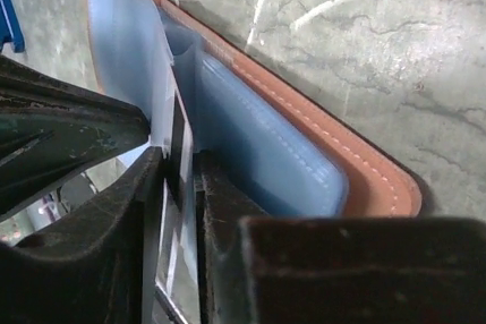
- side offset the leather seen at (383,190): 4 cm to the right
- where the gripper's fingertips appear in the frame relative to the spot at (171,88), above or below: below
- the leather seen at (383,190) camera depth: 9 cm
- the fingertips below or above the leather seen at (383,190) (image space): above
